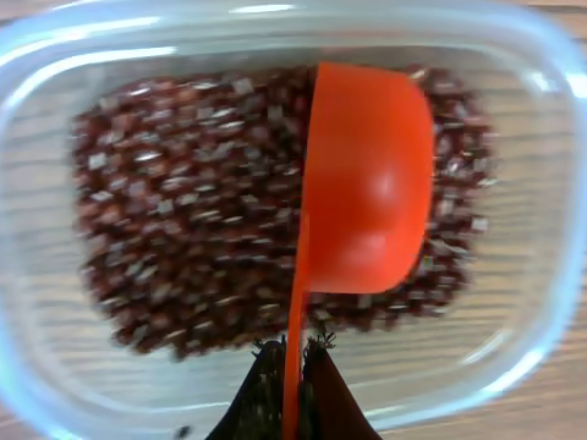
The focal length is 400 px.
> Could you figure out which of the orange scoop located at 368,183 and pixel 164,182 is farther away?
pixel 164,182
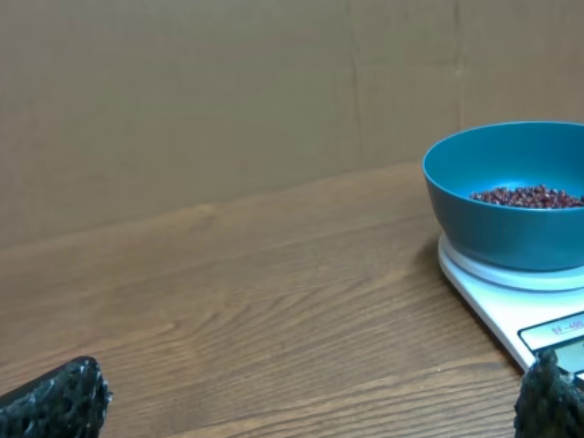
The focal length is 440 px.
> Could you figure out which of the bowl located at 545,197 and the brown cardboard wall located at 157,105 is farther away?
brown cardboard wall
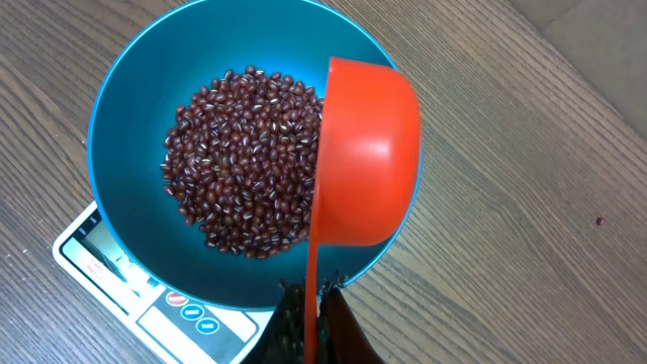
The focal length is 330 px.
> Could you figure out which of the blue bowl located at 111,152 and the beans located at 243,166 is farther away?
beans
